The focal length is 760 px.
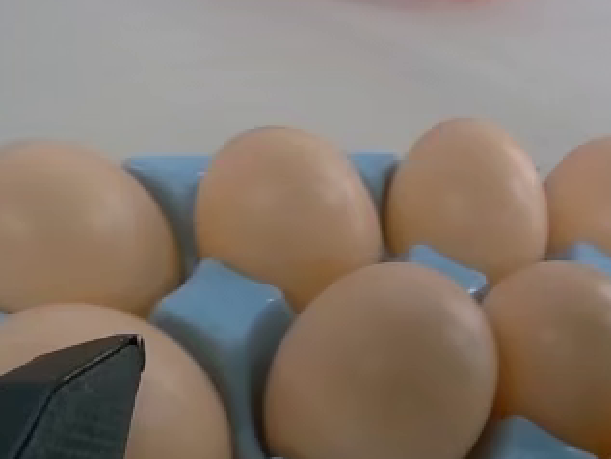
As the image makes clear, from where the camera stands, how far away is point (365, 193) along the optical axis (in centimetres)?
16.7

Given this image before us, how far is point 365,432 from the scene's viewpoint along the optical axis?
0.401 feet

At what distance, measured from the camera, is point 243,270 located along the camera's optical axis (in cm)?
15.4

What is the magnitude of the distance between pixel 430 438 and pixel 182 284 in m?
0.062

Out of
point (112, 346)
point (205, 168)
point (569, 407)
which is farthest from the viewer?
point (205, 168)

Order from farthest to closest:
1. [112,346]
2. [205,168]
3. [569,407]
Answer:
[205,168]
[569,407]
[112,346]

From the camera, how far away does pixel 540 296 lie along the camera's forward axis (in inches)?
5.49

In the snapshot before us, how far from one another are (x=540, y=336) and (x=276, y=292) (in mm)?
50

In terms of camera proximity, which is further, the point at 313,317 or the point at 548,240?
the point at 548,240

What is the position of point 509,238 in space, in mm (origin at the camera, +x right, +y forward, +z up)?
(45, 166, -2)

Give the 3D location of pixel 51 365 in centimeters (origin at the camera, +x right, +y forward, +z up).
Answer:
(-2.8, 8.3, -1.5)

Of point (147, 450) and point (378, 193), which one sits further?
point (378, 193)

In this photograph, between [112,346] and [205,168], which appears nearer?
[112,346]

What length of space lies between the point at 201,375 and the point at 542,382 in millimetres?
60

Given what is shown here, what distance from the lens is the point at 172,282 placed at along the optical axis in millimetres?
155

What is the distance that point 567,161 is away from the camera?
0.198 m

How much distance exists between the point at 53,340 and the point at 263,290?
0.046 metres

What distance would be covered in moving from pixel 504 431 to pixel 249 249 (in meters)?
0.060

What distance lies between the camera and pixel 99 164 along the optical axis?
5.97 inches

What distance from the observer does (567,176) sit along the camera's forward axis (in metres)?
0.193

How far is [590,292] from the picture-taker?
0.457ft

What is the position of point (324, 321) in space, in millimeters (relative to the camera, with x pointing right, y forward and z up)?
(3, 131, -16)

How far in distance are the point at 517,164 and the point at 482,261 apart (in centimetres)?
2.6
